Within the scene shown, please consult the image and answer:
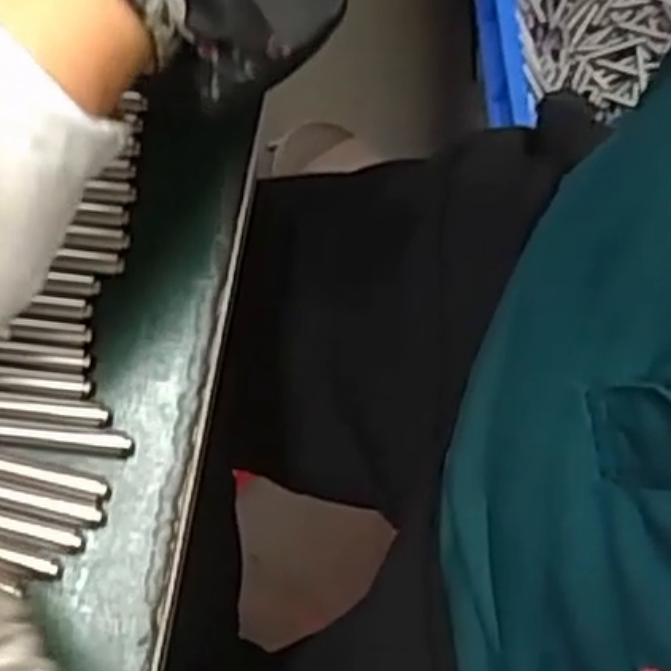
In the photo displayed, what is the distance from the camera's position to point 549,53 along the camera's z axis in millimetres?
1076

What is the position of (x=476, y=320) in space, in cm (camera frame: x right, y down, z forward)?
(6.0, -0.6, 45.7)

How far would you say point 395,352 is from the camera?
0.460 m

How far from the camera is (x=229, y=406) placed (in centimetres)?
45.6

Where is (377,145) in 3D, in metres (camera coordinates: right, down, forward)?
(0.043, -0.201, 1.139)

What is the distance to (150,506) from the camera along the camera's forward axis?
306 millimetres

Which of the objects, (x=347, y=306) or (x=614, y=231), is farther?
(x=347, y=306)

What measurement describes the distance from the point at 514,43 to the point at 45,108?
0.893 metres

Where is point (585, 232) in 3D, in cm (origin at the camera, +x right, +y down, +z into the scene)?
(7.8, -3.2, 34.1)

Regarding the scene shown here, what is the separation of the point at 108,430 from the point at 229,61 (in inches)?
4.51

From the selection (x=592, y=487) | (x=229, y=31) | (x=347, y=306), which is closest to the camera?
(x=229, y=31)

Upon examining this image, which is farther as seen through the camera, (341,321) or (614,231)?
(341,321)

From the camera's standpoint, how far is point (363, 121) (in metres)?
1.121

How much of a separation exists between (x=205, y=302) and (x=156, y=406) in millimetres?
37

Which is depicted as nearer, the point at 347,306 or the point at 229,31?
the point at 229,31

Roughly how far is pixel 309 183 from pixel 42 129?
230 mm

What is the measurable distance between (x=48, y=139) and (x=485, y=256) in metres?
0.250

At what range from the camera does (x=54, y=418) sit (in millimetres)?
306

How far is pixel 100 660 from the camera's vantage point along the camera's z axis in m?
0.294

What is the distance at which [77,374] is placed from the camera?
0.311 meters

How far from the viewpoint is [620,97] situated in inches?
43.54

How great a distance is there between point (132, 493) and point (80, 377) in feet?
0.126

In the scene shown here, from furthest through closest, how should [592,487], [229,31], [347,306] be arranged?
[347,306], [592,487], [229,31]
